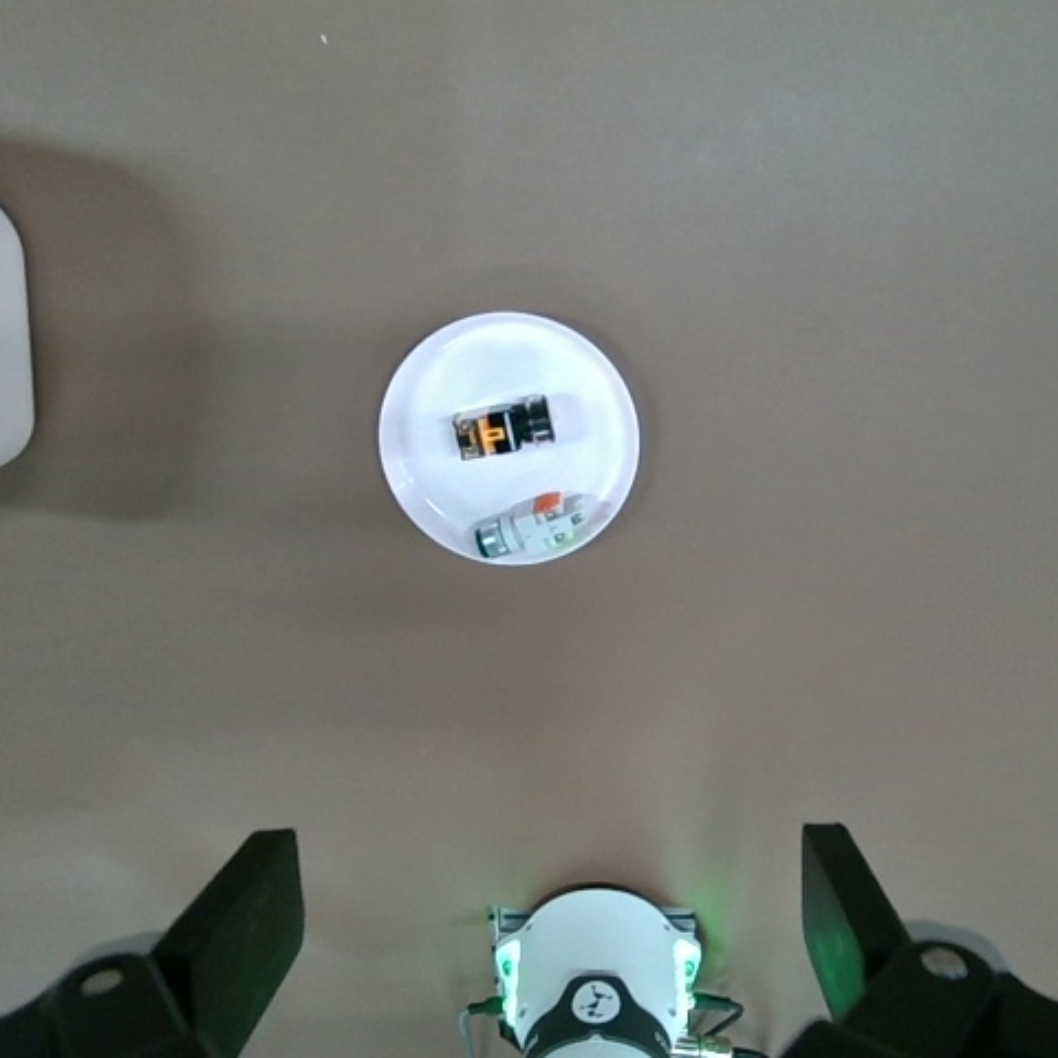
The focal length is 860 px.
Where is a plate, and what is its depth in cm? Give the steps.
Position in the image: (486, 362)
Edge pixels: (380, 439), (638, 439)
Size in pixels = 638 - 380 = 258 px
True size ≈ 18.3 cm
Distance = focal length × true size / size in pixels = 860 × 18.3 / 258 = 61.0 cm
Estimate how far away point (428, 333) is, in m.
0.60
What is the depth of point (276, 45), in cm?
53.3
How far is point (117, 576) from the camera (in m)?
0.66
